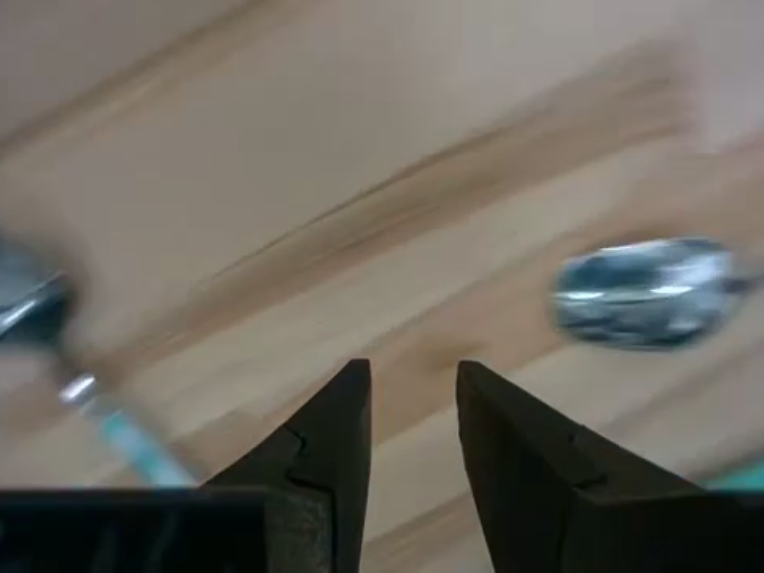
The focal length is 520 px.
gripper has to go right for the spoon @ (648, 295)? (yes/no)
Yes.
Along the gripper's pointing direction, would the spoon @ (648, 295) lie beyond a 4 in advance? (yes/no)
No.
